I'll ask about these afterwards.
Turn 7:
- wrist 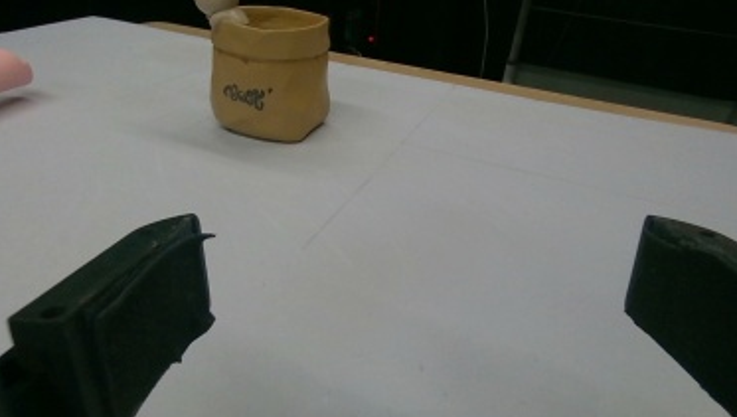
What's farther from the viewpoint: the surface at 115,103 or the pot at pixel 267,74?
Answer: the surface at 115,103
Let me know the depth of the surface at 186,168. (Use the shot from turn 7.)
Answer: 272 mm
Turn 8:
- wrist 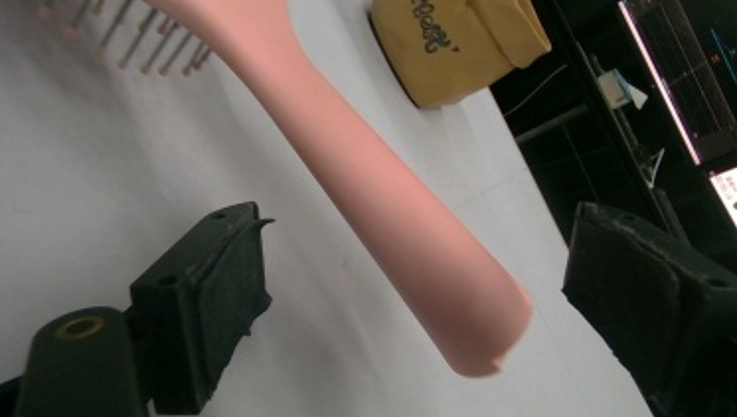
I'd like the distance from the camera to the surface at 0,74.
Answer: 93 mm
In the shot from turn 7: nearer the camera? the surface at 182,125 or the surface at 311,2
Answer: the surface at 182,125
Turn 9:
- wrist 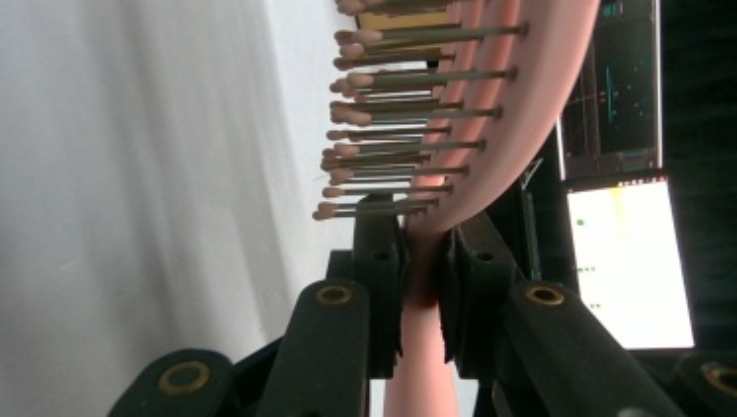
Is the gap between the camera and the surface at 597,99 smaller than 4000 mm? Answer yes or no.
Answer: yes
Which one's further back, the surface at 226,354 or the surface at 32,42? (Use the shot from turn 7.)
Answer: the surface at 32,42
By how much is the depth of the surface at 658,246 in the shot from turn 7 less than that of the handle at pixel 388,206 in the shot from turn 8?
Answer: 22 mm
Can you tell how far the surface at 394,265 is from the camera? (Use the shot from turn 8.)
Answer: 105 mm
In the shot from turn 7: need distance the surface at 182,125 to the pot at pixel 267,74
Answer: 89 mm
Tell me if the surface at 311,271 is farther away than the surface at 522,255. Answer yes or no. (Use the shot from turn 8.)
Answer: no
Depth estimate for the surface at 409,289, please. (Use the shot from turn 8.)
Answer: 107 mm
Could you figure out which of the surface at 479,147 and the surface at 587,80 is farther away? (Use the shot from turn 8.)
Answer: the surface at 587,80
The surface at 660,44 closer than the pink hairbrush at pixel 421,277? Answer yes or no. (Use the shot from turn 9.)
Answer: no
